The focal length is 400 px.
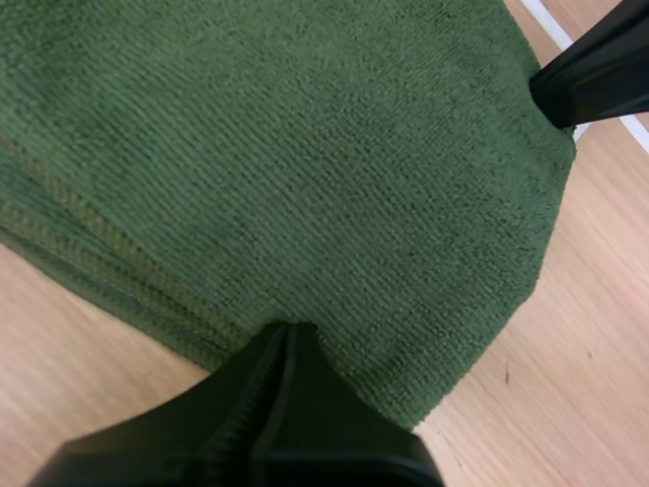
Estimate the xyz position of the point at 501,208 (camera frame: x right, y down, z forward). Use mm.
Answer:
(57, -11, 132)

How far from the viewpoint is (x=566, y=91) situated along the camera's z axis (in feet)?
0.487

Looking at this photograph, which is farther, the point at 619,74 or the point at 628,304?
the point at 628,304

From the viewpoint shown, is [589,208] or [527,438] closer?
[527,438]

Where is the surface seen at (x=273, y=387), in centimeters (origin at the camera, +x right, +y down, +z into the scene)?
(-1.3, 3.3, 8.9)

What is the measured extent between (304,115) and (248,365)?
0.072 meters

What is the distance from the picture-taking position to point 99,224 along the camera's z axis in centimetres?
10.2

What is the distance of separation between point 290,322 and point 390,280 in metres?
0.032

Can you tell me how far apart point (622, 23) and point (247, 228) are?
0.471 ft

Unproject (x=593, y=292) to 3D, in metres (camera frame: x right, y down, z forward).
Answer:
(0.117, 0.023, 0.175)

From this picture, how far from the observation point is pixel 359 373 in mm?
114

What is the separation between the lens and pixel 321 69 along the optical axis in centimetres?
12.2

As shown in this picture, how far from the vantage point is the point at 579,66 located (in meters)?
0.143

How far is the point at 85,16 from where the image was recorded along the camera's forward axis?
10.3 centimetres

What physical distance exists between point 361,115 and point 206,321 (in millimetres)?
78

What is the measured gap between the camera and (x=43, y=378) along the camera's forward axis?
10.3cm

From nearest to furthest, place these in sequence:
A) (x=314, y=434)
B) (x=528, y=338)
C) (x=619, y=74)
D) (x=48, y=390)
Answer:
(x=314, y=434), (x=48, y=390), (x=619, y=74), (x=528, y=338)

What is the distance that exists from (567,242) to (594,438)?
0.081 metres

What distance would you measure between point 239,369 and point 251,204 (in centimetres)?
4.6

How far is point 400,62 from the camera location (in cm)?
13.3

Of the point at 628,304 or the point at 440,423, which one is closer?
the point at 440,423

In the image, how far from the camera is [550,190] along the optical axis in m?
0.144

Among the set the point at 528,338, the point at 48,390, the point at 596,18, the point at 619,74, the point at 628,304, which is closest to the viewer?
the point at 48,390
